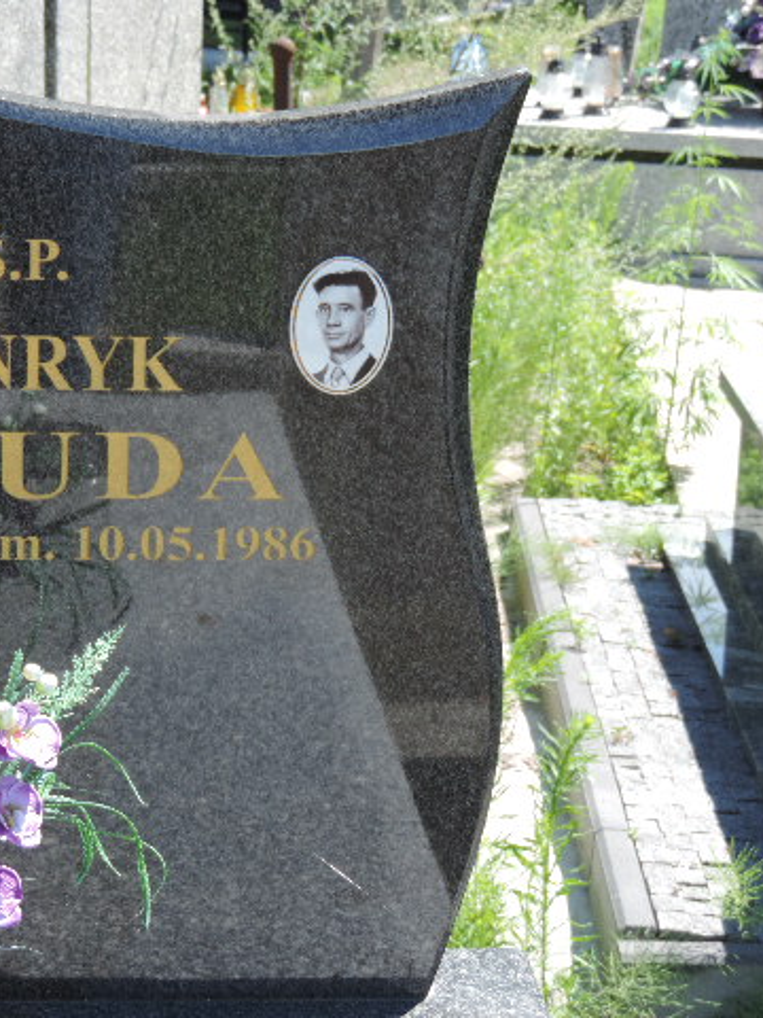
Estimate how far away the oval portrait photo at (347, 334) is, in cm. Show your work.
Edges: (341, 257), (341, 394)
Actual size ≈ 12.0 cm
Size in the image = 394 − 257 = 137 px
Focal length ≈ 2740 px
Depth = focal length × actual size / size in the image = 2740 × 12.0 / 137 = 240.0 cm
